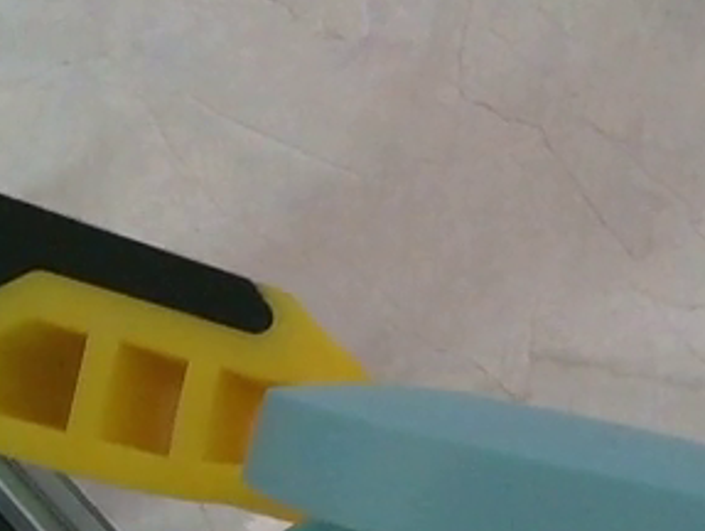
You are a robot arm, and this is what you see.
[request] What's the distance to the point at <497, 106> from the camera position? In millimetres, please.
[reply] 370
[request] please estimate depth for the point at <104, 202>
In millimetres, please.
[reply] 425
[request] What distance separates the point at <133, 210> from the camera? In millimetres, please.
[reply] 419
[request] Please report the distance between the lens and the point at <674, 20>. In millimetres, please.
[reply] 352
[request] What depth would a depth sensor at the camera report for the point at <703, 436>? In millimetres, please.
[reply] 328
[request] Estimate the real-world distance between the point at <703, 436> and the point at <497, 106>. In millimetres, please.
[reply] 143
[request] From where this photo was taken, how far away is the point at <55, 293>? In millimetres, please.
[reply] 99
